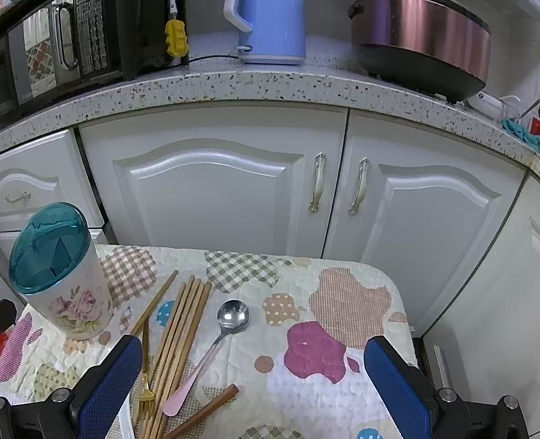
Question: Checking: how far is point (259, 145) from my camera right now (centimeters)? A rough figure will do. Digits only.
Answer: 39

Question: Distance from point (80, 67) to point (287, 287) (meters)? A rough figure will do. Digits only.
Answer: 0.56

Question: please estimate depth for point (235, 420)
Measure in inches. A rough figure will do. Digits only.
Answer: 8

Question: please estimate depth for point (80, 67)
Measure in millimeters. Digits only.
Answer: 352

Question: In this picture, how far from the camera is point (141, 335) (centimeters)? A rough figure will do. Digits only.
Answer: 27

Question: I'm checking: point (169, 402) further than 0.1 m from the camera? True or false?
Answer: true

